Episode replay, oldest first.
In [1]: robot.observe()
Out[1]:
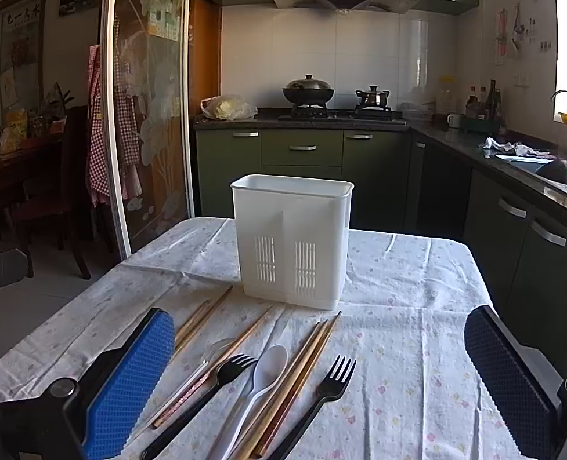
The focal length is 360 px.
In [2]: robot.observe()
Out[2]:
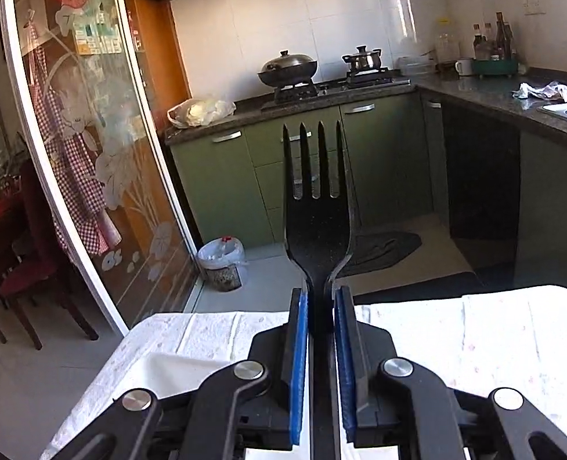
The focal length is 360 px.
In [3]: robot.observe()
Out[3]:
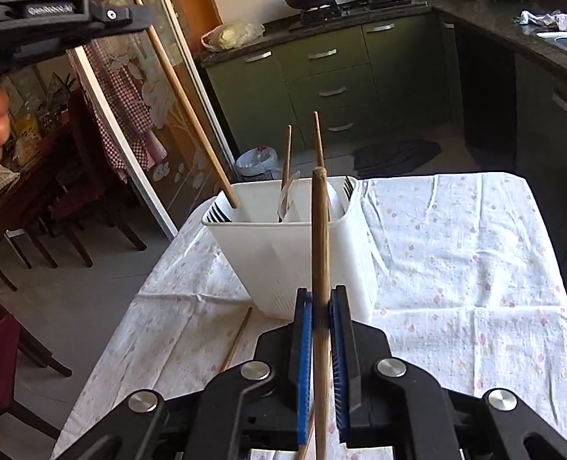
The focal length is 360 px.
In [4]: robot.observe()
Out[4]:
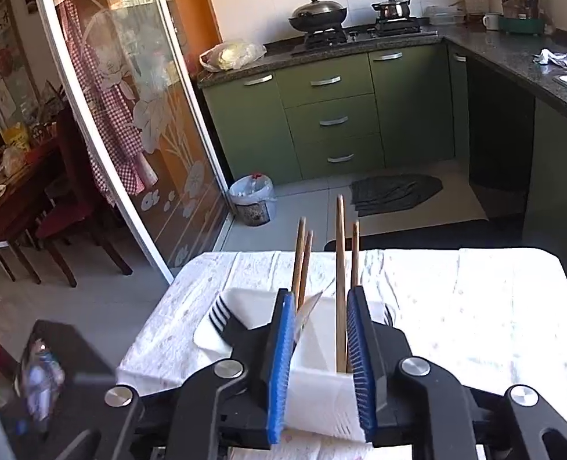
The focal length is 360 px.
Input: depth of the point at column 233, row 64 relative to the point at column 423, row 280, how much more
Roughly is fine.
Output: 1281 mm
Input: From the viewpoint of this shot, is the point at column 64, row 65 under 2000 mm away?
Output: Yes
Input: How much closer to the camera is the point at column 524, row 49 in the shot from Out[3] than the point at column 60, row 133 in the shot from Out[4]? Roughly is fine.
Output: 744 mm
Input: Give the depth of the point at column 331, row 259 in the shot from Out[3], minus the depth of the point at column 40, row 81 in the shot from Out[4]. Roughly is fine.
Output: -2071 mm
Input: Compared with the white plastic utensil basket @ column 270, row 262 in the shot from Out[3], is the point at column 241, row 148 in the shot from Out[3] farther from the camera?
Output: Yes
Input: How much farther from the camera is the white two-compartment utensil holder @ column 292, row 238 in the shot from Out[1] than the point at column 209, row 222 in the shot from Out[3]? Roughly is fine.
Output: 94 mm
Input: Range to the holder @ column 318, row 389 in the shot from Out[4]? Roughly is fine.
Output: 223 mm
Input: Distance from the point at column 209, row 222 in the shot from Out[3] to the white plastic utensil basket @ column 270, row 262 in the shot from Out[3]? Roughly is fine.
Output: 69 mm
